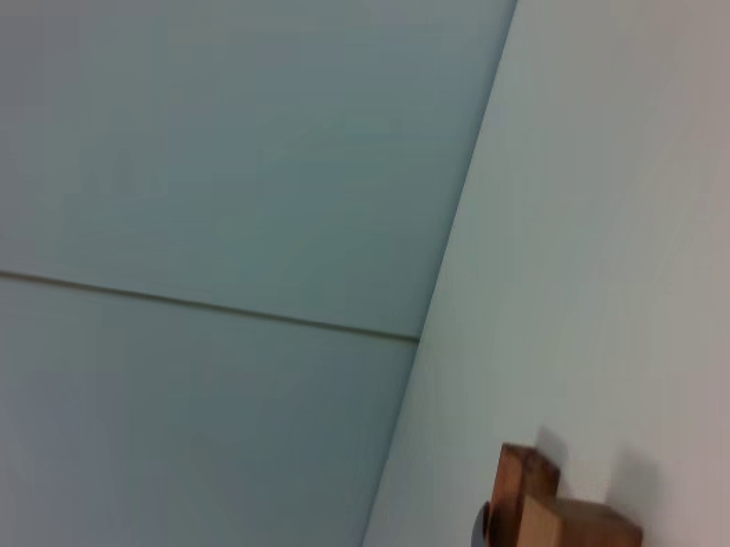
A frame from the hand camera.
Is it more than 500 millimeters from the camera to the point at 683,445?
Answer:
no
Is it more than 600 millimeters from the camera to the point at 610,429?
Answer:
no
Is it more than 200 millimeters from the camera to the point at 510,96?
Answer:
yes
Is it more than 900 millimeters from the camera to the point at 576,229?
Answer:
no
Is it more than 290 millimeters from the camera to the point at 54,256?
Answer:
yes
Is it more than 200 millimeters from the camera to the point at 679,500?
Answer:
yes
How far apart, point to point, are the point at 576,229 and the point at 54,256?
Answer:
The distance is about 332 millimeters.
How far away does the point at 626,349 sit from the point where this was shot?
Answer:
About 303 millimeters from the camera.
